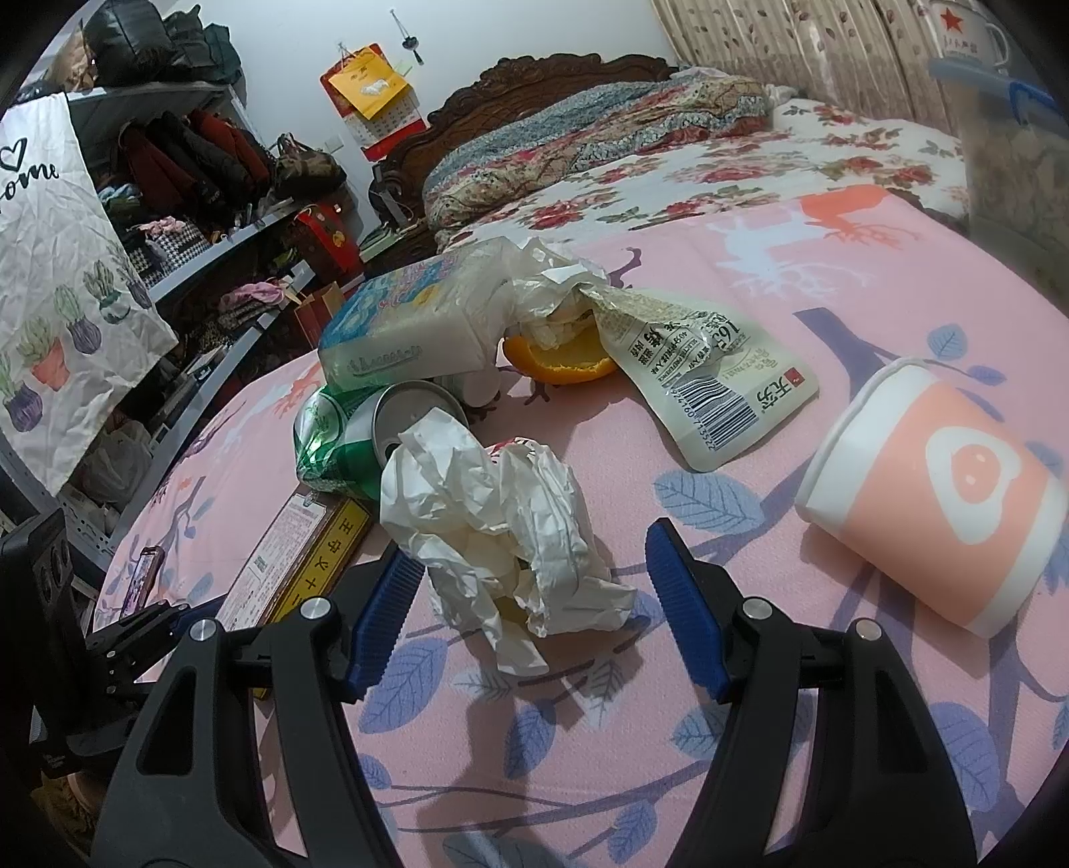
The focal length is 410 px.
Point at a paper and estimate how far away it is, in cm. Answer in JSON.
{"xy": [499, 525], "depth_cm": 10.0}
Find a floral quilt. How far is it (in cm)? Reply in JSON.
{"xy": [814, 149], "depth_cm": 65.3}
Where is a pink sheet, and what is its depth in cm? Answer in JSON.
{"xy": [584, 764], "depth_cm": 9.3}
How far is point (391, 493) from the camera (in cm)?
10.1
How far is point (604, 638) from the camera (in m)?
0.122
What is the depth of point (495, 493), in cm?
10.2
